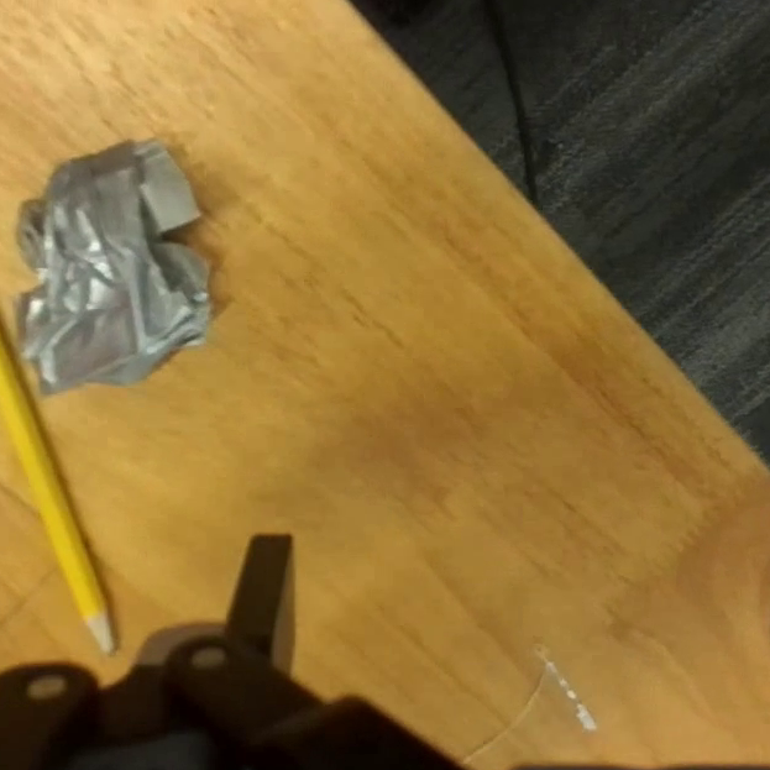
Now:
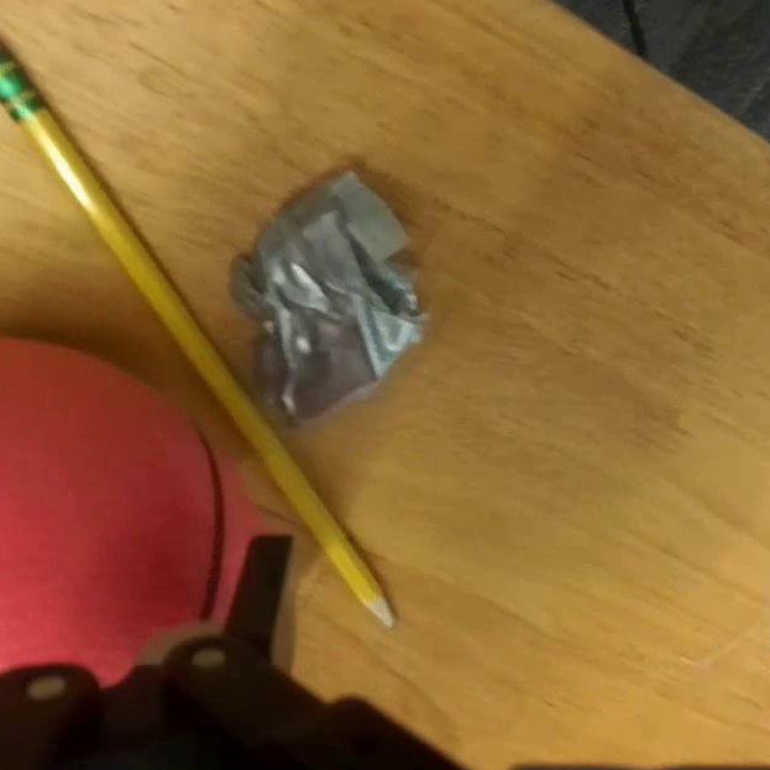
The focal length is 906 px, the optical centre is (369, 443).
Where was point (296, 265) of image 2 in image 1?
[80, 211]
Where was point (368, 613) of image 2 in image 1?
[87, 632]
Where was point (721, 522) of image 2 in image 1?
[469, 621]
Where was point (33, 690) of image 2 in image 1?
on the gripper
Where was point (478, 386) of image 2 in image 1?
[252, 409]
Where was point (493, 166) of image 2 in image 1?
[311, 189]
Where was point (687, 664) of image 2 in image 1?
out of view
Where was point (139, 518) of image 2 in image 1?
moved
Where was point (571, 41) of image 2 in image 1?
[408, 93]
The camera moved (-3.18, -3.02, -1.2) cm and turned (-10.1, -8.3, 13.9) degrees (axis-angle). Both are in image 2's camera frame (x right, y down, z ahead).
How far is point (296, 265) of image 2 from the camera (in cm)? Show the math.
Match in image 1: (80, 211)
Lens distortion: small
Without the rotation = (80, 211) rotated by (10.1, 8.3, -13.9) degrees = (140, 109)
Parallax in x = 140 - 296 = -156 px
Pixels from centre = 140 - 369 = -229 px
Depth = (focal length * move right - pixels from centre * move ahead) / parallax = (906 * (-3.18) - (-229) * (-1.2)) / (-156) = (-2881.08 - 274.8) / (-156) = -3155.88 / (-156) = 20.2 cm
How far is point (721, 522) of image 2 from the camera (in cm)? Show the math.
Match in image 1: (469, 621)
Lens distortion: small
Without the rotation = (469, 621) rotated by (10.1, 8.3, -13.9) degrees = (623, 418)
Parallax in y = 418 - 522 = -104 px
Pixels from centre = 418 - 443 = -25 px
Depth = (focal length * move down - pixels from centre * move ahead) / parallax = (906 * (-3.02) - (-25) * (-1.2)) / (-104) = (-2736.12 - 30) / (-104) = -2766.12 / (-104) = 26.6 cm
